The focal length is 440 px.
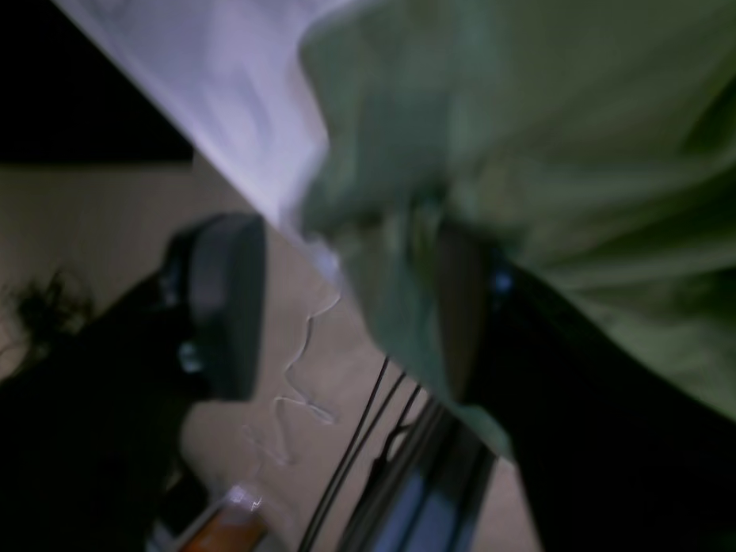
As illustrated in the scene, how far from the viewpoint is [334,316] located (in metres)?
1.133

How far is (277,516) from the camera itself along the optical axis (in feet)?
4.736

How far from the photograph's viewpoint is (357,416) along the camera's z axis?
3.907ft

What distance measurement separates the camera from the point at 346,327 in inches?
44.39

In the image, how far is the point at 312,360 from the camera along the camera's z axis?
3.942ft

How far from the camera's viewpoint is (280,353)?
48.87 inches
